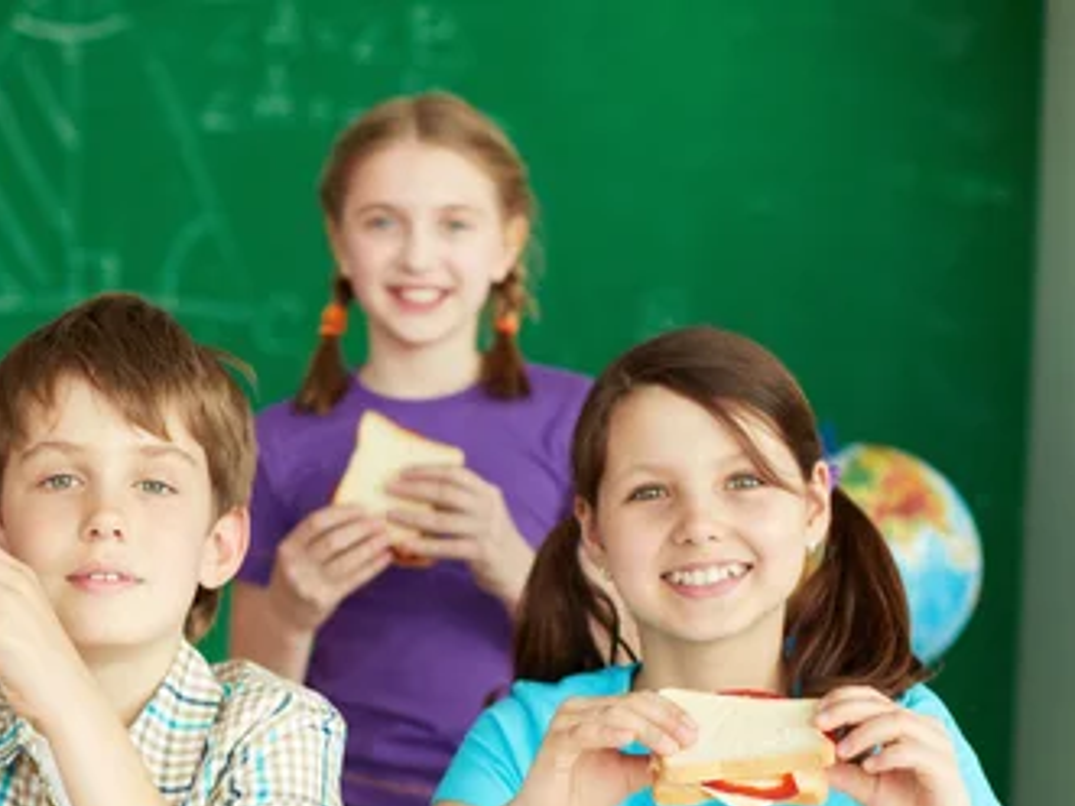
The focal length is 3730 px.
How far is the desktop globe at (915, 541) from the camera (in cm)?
329.8
